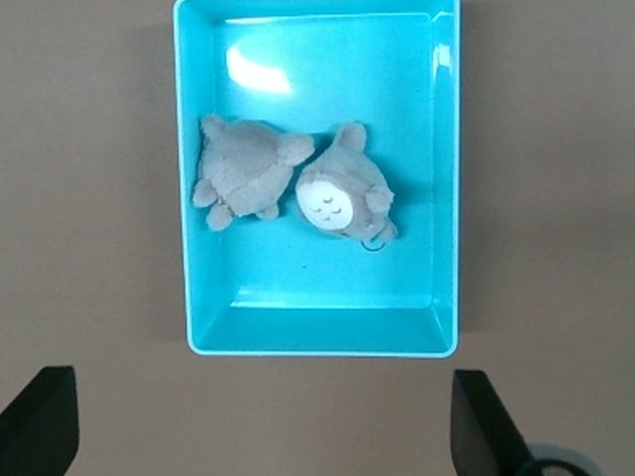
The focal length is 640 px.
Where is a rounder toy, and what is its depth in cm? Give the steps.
Pixel: (245, 168)
Endpoints: (248, 215), (259, 120)
Size in pixels = sqrt((259 - 248)^2 + (215 - 120)^2) = 96 px
Actual size ≈ 9.1 cm
Depth = focal length * actual size / size in pixels = 640 * 9.1 / 96 = 60.7 cm
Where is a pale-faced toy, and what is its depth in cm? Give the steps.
Pixel: (345, 202)
Endpoints: (324, 151), (365, 241)
Size in pixels = sqrt((365 - 324)^2 + (241 - 151)^2) = 99 px
Actual size ≈ 9.3 cm
Depth = focal length * actual size / size in pixels = 640 * 9.3 / 99 = 60.1 cm
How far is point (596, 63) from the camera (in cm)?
62.2
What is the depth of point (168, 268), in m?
0.68
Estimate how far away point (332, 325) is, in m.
0.63
